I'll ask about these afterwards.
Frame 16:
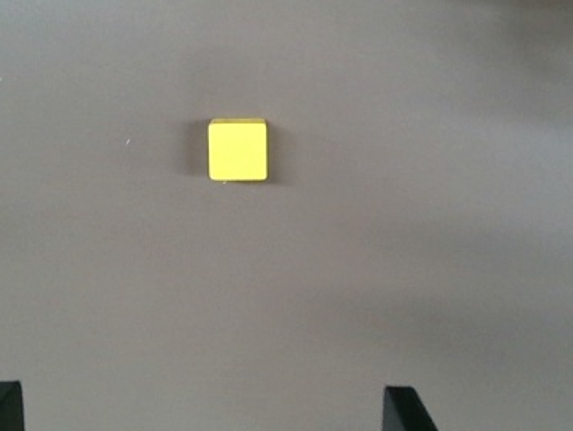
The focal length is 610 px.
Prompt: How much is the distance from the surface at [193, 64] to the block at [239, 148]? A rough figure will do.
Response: The distance is about 4 inches.

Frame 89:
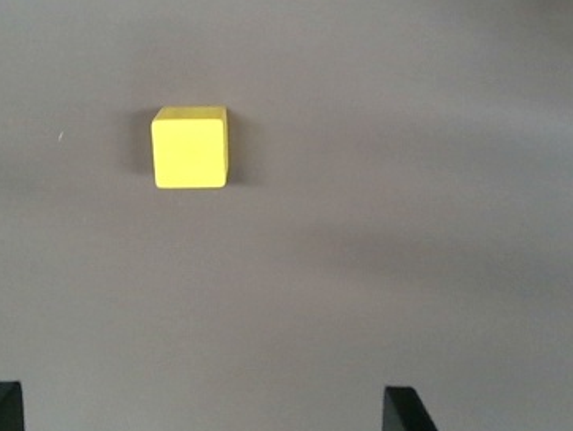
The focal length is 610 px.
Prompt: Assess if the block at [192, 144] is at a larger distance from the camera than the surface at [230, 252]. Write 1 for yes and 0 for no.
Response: 0

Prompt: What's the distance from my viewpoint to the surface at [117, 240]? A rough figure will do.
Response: 19 inches.

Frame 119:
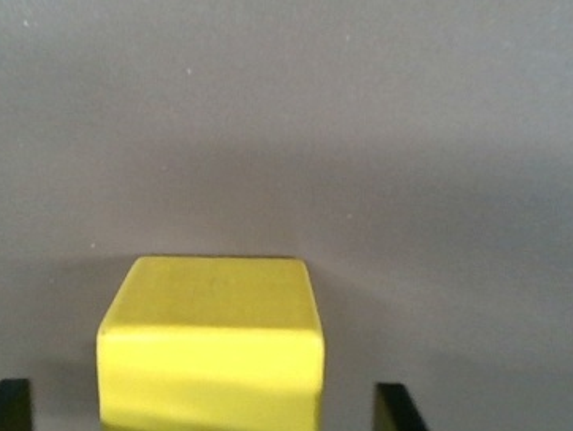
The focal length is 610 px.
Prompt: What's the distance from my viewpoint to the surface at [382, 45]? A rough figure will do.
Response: The surface at [382, 45] sits about 6 inches away.

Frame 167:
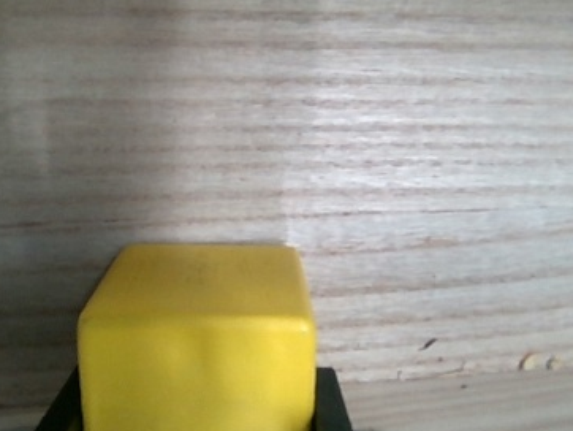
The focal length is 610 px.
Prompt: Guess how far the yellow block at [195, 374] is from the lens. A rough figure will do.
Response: Estimated at 5 inches.

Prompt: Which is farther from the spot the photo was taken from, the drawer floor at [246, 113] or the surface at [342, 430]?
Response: That would be the drawer floor at [246, 113].

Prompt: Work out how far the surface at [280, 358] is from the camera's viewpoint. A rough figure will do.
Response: The surface at [280, 358] sits about 5 inches away.

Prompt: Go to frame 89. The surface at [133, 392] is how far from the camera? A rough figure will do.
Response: Somewhere near 22 inches.

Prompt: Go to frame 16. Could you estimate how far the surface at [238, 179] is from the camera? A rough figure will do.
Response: I'd estimate 21 inches.

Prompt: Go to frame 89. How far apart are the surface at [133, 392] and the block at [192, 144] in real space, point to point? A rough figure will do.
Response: Somewhere around 10 inches.

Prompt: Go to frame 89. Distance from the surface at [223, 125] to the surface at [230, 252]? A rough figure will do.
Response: About 5 inches, straight-line.

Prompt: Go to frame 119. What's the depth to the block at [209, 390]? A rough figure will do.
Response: The block at [209, 390] sits about 5 inches away.

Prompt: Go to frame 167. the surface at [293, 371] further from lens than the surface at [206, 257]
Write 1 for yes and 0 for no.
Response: 0

